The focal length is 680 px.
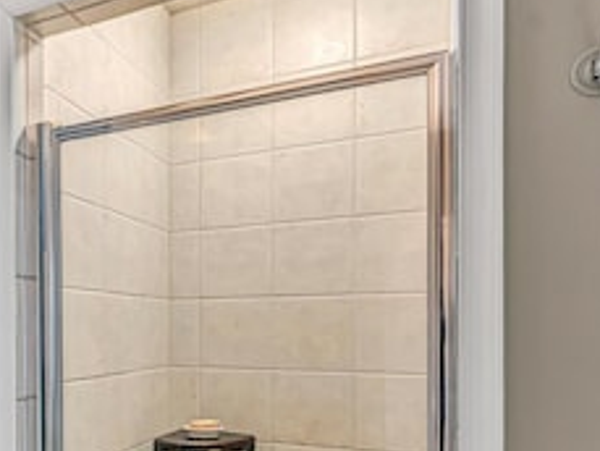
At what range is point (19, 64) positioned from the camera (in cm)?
151

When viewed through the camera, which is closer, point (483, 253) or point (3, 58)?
point (483, 253)

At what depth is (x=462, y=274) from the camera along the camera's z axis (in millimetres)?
1192

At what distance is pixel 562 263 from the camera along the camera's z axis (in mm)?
1188

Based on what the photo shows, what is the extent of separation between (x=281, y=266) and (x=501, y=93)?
1.51m

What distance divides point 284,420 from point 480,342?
5.08 ft

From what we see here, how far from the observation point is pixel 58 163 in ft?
5.17

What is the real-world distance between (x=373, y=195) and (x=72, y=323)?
118cm

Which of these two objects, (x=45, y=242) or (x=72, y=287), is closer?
(x=45, y=242)

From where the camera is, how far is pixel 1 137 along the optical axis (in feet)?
4.78

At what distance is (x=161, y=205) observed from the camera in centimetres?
269

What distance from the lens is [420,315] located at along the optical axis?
8.19 feet

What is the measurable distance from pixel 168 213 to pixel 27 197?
1.28 m

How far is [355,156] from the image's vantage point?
2.63 m

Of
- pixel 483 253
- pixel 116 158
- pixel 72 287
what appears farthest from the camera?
pixel 116 158

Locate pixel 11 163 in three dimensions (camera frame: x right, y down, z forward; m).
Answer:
(-0.64, -0.15, 1.45)

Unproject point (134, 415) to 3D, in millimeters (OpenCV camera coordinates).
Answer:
(-582, 675, 2326)

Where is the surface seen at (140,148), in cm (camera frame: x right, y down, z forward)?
(-60, -29, 253)

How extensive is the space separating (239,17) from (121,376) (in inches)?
56.2

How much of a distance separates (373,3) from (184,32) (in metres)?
0.71

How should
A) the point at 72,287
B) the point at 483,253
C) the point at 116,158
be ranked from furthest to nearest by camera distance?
the point at 116,158, the point at 72,287, the point at 483,253

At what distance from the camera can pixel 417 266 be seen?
253 cm

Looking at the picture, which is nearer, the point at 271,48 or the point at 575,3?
the point at 575,3
